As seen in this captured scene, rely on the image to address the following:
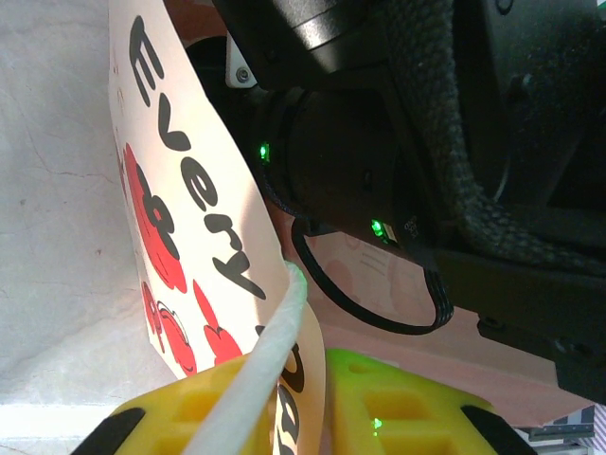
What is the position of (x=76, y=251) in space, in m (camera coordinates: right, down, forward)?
(-0.166, 0.017, 0.276)

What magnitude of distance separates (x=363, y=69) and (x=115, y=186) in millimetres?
270

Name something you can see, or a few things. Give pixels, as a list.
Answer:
- printed bag (179, 199)

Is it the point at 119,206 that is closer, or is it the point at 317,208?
the point at 317,208

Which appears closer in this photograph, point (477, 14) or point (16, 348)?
point (477, 14)

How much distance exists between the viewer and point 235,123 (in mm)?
154

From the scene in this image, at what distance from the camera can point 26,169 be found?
0.865 feet

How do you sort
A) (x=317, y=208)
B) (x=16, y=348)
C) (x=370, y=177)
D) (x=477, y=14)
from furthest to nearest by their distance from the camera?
(x=16, y=348), (x=317, y=208), (x=370, y=177), (x=477, y=14)

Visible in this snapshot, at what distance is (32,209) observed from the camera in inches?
10.40

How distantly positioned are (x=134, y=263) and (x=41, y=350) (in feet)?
0.28

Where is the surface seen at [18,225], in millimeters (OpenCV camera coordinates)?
(-197, -3, 259)

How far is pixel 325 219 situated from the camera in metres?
0.12

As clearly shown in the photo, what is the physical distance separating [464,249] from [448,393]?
2.7cm

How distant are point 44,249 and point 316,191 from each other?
246mm

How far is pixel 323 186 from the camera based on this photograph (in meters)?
0.11

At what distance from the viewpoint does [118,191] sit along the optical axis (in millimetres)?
293

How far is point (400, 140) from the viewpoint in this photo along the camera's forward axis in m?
0.08

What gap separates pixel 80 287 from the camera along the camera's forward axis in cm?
27.6
